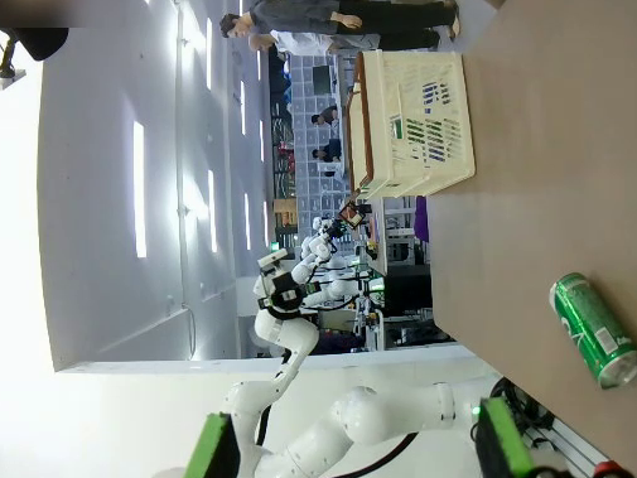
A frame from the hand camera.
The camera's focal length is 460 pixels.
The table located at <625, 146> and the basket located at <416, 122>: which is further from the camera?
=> The basket, by depth.
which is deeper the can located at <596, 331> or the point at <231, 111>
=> I think the point at <231, 111>.
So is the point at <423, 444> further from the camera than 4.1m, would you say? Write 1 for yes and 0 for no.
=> 0
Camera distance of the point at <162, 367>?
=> About 2.07m from the camera.
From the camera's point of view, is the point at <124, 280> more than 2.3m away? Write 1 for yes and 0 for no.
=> 1
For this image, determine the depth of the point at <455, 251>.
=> Somewhere near 0.98m.
